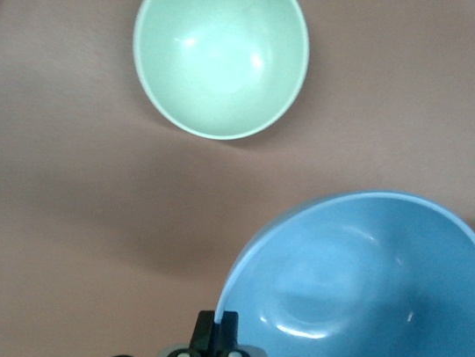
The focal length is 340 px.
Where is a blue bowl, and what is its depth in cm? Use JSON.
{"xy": [371, 286], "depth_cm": 20.0}
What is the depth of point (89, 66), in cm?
31.4
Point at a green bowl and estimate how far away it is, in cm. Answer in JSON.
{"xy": [221, 65], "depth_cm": 31.3}
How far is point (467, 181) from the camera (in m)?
0.356
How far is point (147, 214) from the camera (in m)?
0.348
